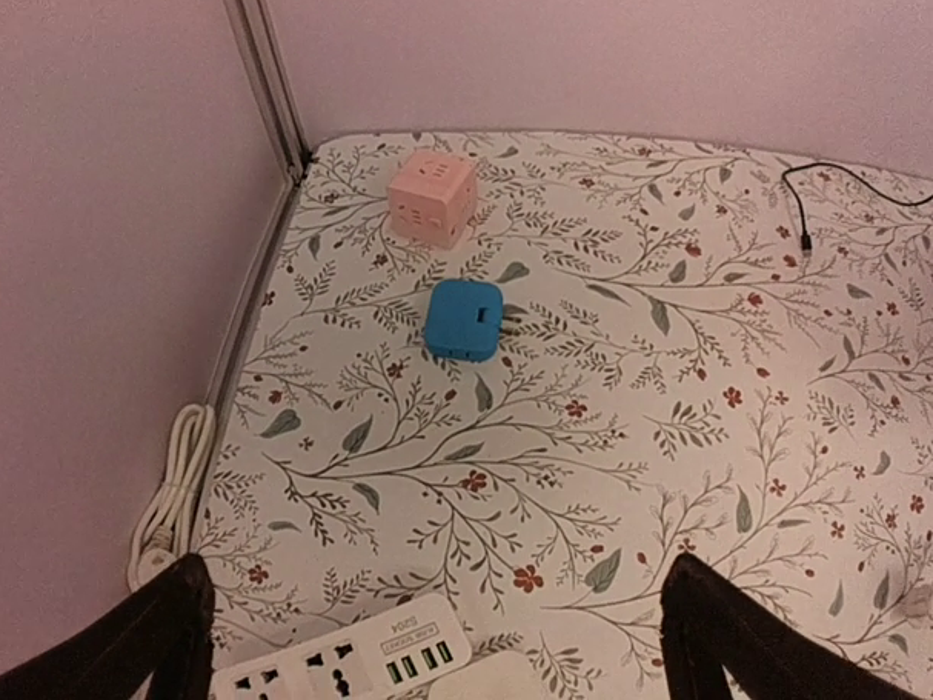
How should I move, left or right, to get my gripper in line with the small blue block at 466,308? That's right.
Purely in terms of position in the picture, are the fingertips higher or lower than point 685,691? The fingertips are higher in the picture.
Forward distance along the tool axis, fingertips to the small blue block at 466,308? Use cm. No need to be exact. Roughly 31 cm.
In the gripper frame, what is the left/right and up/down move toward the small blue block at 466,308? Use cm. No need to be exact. Move the gripper 2 cm to the right and 7 cm down.
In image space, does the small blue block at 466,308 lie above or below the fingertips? The small blue block at 466,308 appears above the fingertips in the 2D image.
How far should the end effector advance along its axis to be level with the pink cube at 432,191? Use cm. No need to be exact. 37 cm more.
